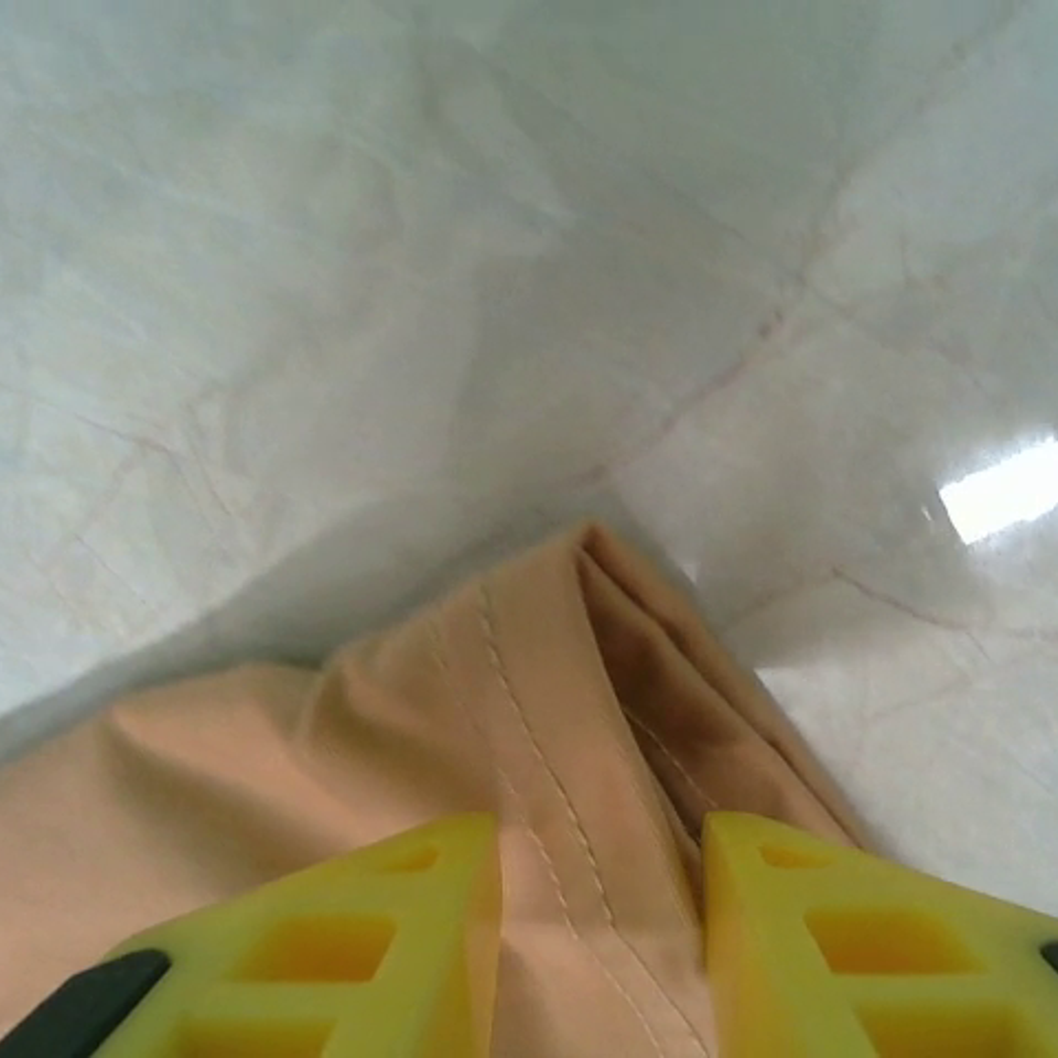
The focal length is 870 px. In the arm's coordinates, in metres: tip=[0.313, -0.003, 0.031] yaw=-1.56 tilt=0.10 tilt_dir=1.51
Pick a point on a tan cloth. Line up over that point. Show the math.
Tan cloth: pixel (563, 699)
Spot straight below the gripper: (598, 858)
Gap right in the image ≈ -0.004 m
Gap up in the image ≈ 0.016 m
Image right, in the arm's axes = (cos(yaw), sin(yaw)) = (cos(-1.56), sin(-1.56)) = (0.011, -1.000)
Image up, in the arm's axes = (-sin(yaw), cos(yaw)) = (1.000, 0.011)
Move = gap right · image right + gap up · image up = -0.004 · (0.011, -1.000) + 0.016 · (1.000, 0.011) = (0.016, 0.004) m
New position = tip + move = (0.313, -0.003) + (0.016, 0.004) = (0.329, 0.001) m
Length of the move = √(0.016² + 0.004²) = 0.016 m
Lined up already (within 0.02 m)? 0.016 < 0.02, so yes
